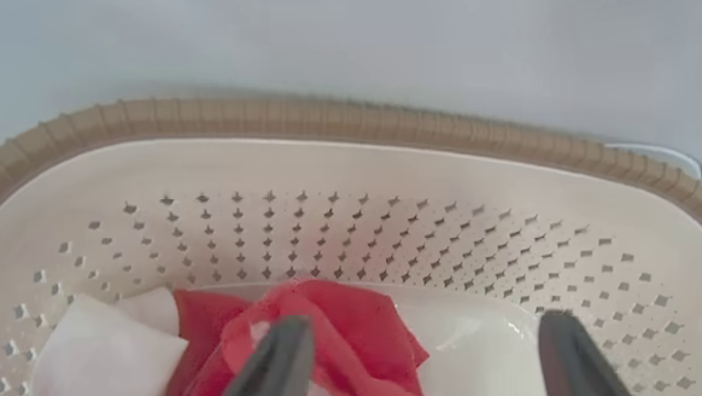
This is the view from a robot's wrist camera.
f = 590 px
Quick one: depth of the surface at (235,129)? I need it in cm. Digits only. 18.9
What's the range from the camera to the surface at (502,116)? I need it in cm. Digits only. 19.8
In this image, is the surface at (285,117) over 10cm away from the camera? Yes
What distance is the surface at (288,106) from the camera at? I need it in cm. Digits only. 19.0
